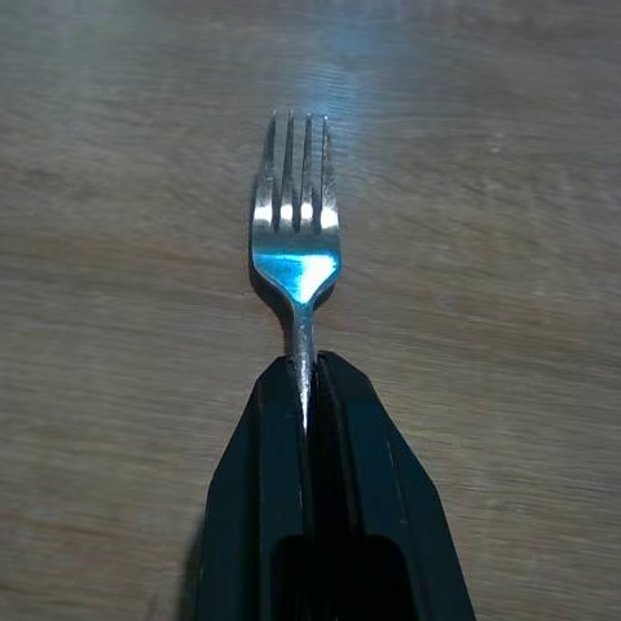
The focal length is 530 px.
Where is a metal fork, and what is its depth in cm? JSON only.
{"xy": [294, 238], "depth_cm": 13.9}
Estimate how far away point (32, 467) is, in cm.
10.3
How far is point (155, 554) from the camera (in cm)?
9.6
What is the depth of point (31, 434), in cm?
10.6
